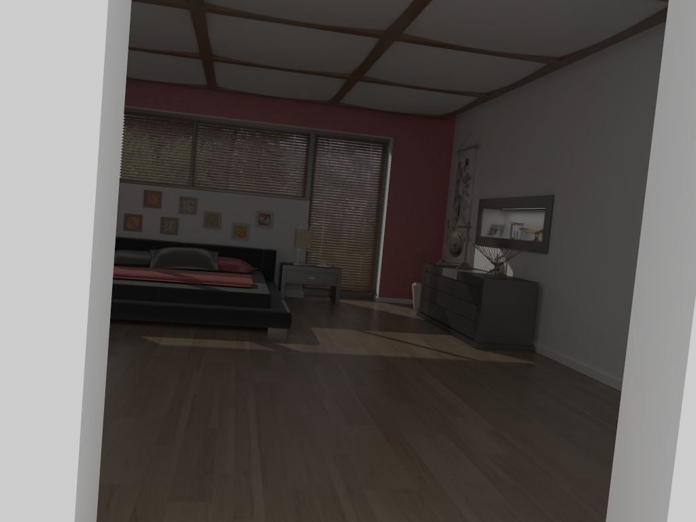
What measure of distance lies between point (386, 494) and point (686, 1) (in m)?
1.77

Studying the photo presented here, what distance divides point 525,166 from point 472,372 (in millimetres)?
2415

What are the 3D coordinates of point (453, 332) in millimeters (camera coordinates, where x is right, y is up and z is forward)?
(994, -668, 5668)

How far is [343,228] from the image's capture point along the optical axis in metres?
7.79

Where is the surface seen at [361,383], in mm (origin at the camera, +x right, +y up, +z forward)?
(81, -748, 3697)

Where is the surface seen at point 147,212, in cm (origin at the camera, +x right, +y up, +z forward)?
(-235, 57, 708)

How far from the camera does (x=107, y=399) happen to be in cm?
296

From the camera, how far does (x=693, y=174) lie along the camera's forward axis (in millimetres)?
1302

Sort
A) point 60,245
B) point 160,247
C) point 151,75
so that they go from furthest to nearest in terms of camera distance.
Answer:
point 160,247
point 151,75
point 60,245

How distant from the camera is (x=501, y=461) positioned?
8.55 feet

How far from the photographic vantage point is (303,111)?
7.41 m

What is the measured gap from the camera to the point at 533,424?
3.18 meters

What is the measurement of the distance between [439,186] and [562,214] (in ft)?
9.47

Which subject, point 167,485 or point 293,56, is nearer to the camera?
point 167,485

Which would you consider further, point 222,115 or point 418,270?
point 418,270

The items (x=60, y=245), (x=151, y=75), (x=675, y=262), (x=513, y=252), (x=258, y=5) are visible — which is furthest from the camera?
(x=151, y=75)

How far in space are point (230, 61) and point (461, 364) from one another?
3.44 metres

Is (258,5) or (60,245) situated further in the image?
(258,5)

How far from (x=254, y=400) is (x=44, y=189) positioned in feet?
7.52

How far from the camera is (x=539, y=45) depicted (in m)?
4.28

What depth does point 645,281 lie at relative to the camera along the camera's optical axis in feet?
4.68

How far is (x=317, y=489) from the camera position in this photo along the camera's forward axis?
2.18 meters

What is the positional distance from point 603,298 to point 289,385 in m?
2.42
